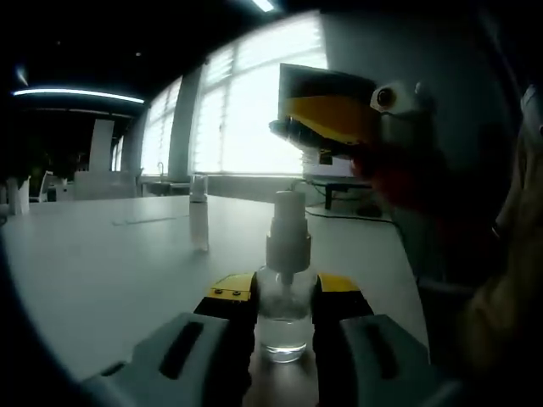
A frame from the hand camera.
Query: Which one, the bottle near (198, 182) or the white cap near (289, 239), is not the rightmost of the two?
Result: The bottle
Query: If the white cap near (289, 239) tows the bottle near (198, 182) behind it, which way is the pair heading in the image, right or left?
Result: Right
